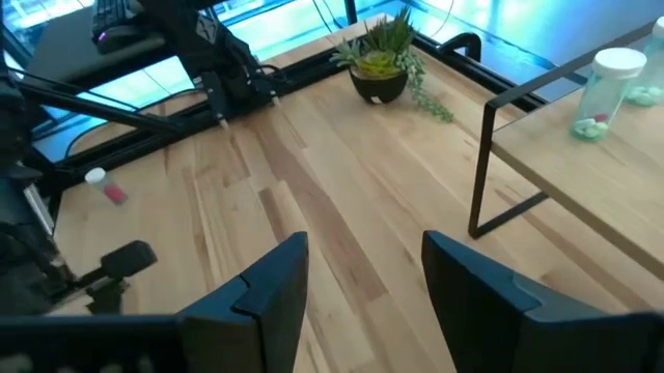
### How far are the gripper fingertips from the white cap seen at 618,62? Report lengths in centimetres. A rough figure will do.
Approximately 22 cm.

